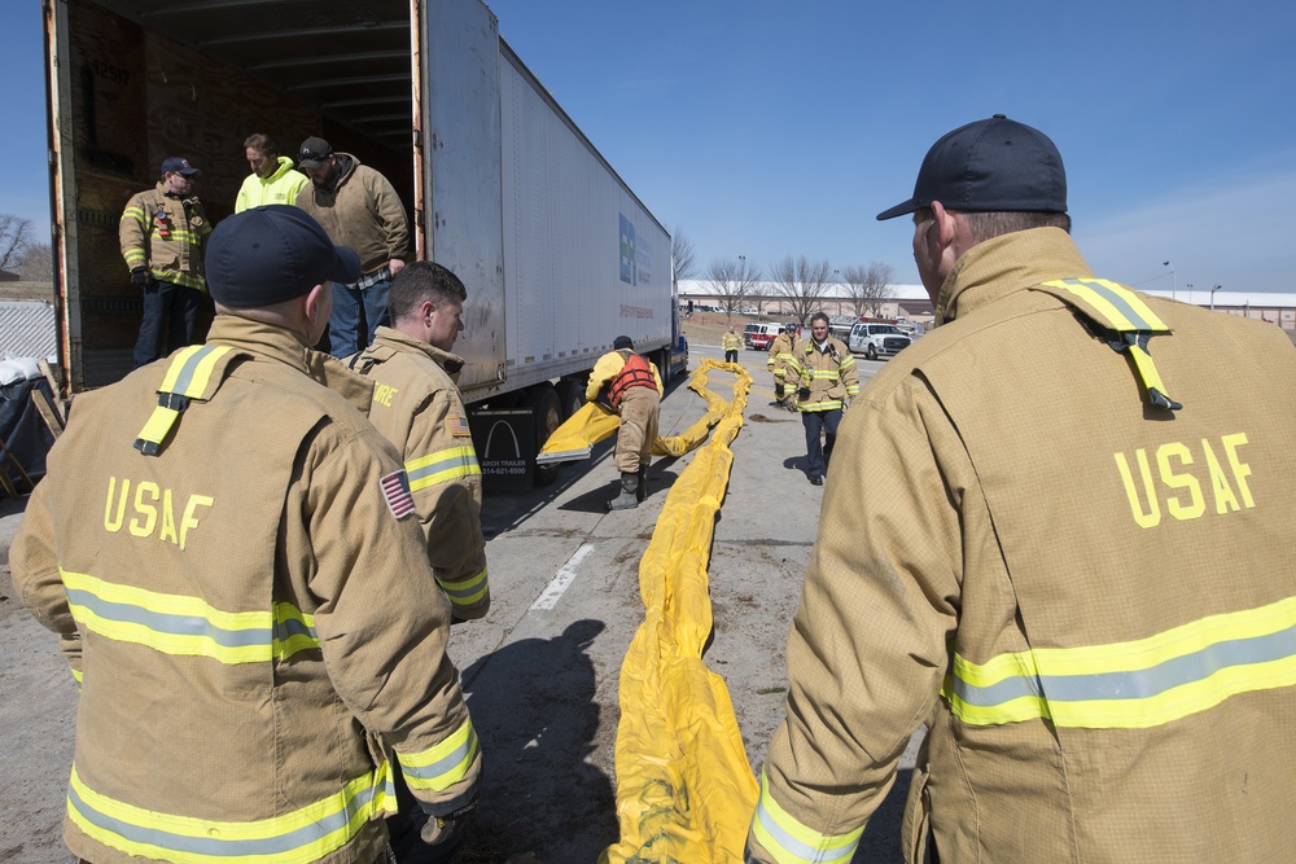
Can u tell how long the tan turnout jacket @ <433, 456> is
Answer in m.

0.86 m.

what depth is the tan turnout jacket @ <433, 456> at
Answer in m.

2.57 m.

